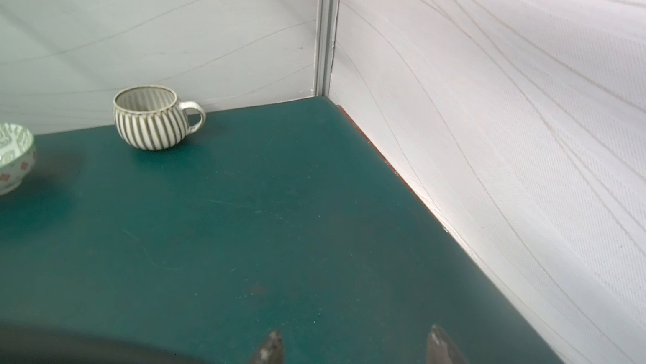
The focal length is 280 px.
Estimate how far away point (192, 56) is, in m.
0.568
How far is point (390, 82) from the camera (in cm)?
55.3
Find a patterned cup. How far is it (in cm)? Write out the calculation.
Position in the image: (147, 127)
Edges: (159, 86), (159, 149)
Apparent span = 149 - 86 = 63 px
Physical span: about 11.1 cm
Distance = focal length * physical span / apparent span = 280 * 11.1 / 63 = 49.3 cm
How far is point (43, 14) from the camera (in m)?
0.434
